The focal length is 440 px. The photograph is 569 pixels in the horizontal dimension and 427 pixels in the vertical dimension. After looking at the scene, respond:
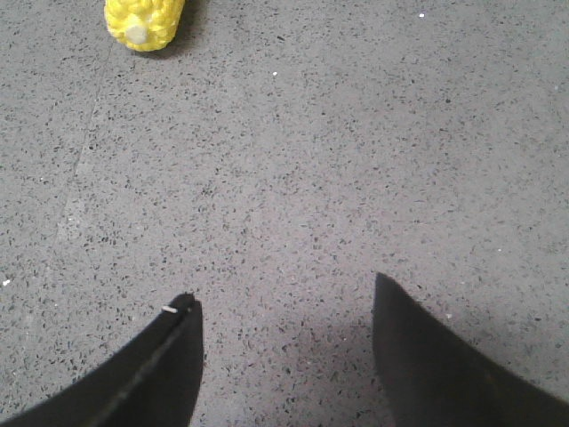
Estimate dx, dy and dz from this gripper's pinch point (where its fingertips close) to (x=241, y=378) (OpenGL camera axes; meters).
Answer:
(-0.023, -0.055, -0.102)

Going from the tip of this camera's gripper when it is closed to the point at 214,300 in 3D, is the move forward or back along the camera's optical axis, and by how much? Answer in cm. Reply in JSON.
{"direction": "forward", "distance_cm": 12.0}

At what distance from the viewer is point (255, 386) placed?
0.22 meters

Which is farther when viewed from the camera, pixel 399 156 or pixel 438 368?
pixel 399 156

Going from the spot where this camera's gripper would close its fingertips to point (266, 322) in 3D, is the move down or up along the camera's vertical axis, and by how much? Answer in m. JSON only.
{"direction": "down", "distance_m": 0.031}

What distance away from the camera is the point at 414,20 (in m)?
0.33

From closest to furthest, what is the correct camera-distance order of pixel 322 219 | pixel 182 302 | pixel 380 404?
pixel 182 302 < pixel 380 404 < pixel 322 219

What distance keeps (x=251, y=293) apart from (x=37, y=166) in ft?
0.52

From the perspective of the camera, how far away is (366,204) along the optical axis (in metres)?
0.26

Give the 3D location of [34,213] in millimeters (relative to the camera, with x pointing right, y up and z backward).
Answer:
(-147, -6, -263)

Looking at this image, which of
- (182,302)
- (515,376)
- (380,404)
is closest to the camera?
(515,376)

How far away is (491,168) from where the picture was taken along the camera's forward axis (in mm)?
270

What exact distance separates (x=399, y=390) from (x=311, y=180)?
7.08 inches

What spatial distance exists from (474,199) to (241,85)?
0.17 m

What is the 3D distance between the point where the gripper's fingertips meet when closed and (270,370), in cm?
11.6

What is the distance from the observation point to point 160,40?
300mm

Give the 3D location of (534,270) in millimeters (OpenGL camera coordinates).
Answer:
(137, -37, -240)

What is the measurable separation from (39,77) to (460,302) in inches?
12.15

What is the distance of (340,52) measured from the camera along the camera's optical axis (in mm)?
316

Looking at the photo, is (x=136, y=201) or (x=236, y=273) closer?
(x=236, y=273)

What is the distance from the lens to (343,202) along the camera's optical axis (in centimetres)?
26.1

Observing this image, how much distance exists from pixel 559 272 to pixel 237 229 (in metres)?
0.18

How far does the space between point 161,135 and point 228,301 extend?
0.12m

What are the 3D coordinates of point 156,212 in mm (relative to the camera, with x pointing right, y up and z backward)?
(-75, -5, -262)

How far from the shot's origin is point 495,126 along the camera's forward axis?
0.28 meters

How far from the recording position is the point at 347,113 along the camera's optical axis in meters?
0.29

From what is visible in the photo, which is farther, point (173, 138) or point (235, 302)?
point (173, 138)
